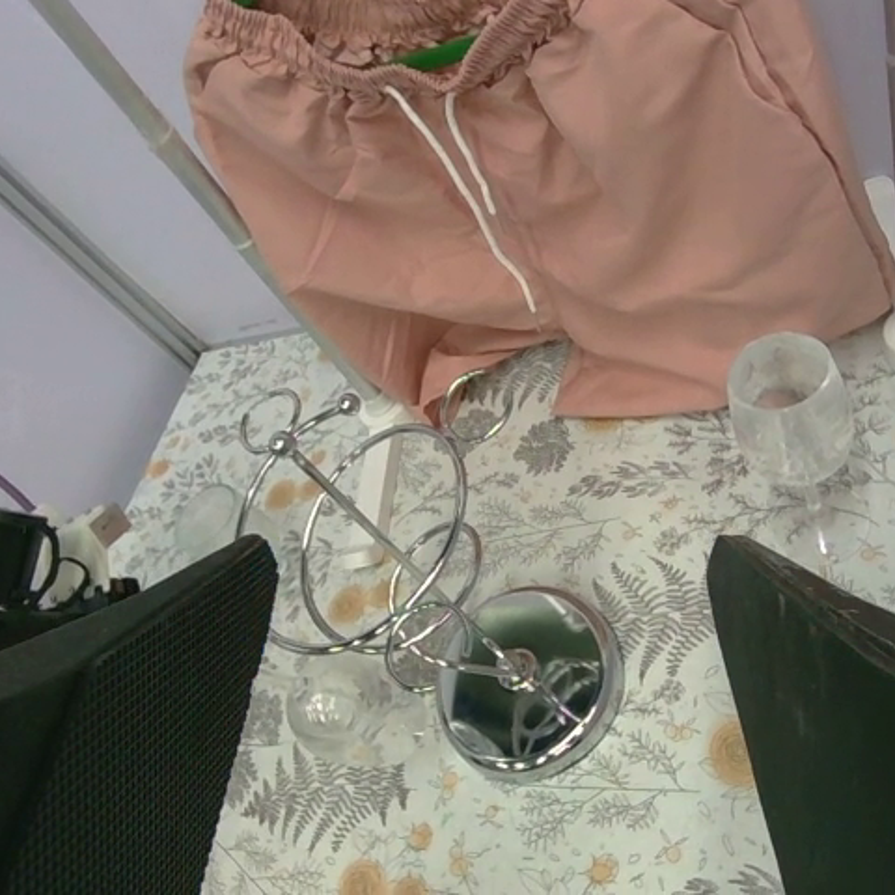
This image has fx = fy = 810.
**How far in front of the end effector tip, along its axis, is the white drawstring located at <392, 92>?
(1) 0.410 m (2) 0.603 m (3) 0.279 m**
(1) 0.410 m

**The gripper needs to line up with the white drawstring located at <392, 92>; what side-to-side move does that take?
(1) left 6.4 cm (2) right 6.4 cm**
(1) left 6.4 cm

